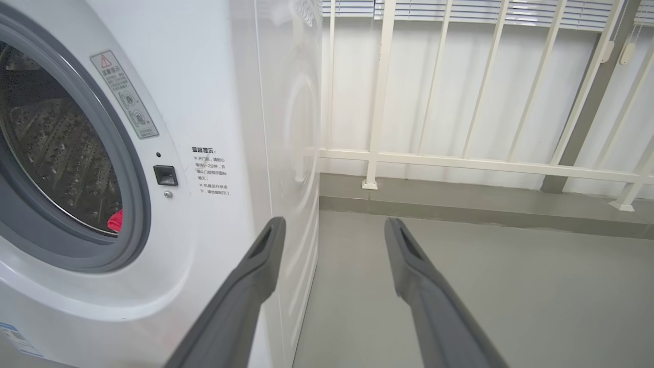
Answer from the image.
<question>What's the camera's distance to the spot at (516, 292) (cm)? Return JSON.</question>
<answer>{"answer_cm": 77.9}</answer>
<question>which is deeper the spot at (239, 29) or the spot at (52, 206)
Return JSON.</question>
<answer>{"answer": "spot at (52, 206)"}</answer>
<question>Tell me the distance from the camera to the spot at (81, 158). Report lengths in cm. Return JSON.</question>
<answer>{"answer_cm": 59.0}</answer>
